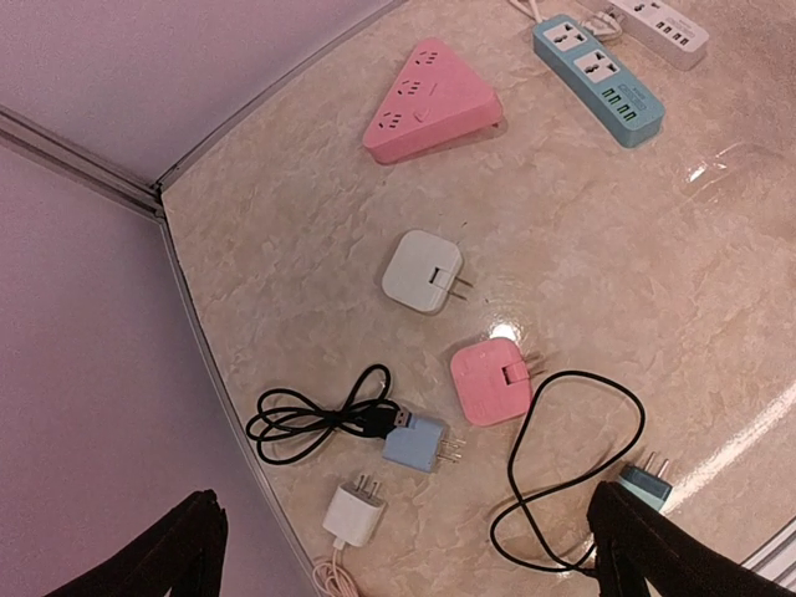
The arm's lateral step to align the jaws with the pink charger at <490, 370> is 7.2 centimeters to the right.
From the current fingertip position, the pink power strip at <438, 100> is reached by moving 3.7 centimeters to the right, 8.6 centimeters up and 35.9 centimeters forward.
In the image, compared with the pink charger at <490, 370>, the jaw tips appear lower.
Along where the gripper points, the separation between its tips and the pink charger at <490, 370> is 21.8 centimeters.
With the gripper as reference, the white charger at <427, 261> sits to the right.
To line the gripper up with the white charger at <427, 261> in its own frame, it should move 2.4 centimeters to the right and 4.9 centimeters down.
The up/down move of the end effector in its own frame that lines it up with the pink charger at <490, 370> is 11.3 centimeters down.
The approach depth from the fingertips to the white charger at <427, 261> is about 28.9 centimeters.
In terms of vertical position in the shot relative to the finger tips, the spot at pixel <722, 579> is further down.
